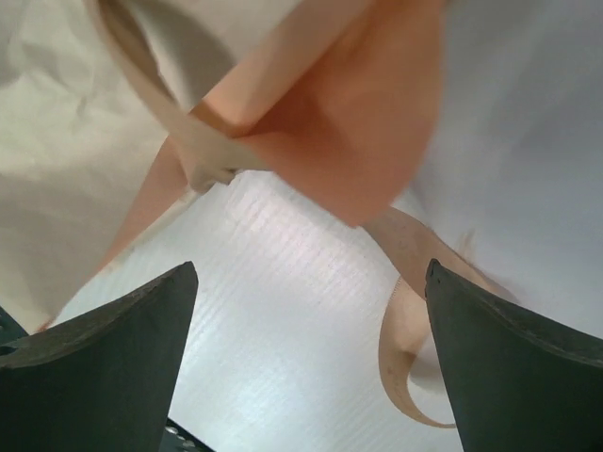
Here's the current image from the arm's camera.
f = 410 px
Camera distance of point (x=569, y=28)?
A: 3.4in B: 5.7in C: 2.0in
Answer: B: 5.7in
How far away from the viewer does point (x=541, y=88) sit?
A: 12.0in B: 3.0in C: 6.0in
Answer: C: 6.0in
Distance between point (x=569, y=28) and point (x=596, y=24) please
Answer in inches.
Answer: 0.3in
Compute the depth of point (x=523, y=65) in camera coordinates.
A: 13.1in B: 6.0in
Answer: B: 6.0in
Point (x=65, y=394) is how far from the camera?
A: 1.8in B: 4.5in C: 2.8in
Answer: C: 2.8in
